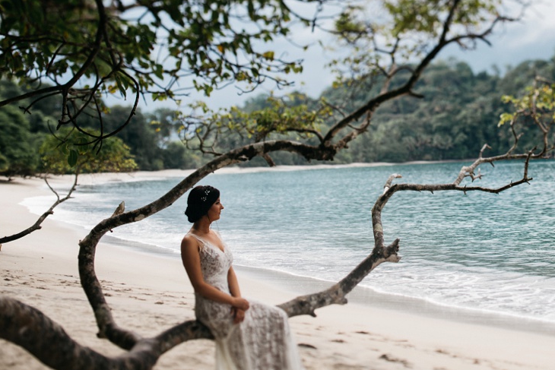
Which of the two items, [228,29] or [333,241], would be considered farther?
[333,241]

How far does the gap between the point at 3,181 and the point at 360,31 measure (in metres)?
53.4

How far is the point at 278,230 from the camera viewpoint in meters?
21.7

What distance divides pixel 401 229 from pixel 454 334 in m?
14.5

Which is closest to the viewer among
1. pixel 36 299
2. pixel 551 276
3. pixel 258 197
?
pixel 36 299

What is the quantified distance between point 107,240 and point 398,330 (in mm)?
12451

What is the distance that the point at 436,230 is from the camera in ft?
67.2

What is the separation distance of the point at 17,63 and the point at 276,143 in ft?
7.75

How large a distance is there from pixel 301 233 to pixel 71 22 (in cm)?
1699

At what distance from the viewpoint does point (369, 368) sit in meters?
5.13

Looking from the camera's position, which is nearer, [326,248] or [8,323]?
[8,323]

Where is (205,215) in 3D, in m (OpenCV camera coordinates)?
(-0.56, 0.24, 4.32)

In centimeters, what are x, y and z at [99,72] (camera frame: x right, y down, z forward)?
(-153, -96, 481)

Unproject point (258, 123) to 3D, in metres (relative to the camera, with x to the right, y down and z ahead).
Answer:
(-0.20, -0.65, 5.81)

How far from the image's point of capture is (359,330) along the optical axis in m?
7.13

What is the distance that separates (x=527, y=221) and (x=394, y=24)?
69.0 ft

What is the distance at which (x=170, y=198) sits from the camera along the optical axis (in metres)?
5.12

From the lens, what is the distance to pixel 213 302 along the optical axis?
4.14m

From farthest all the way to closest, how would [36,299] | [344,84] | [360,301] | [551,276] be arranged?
[551,276], [360,301], [36,299], [344,84]

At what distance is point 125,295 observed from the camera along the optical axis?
8573mm

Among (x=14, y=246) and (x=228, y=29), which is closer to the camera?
(x=228, y=29)

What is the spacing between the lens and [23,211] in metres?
25.1

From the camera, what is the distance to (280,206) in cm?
3413
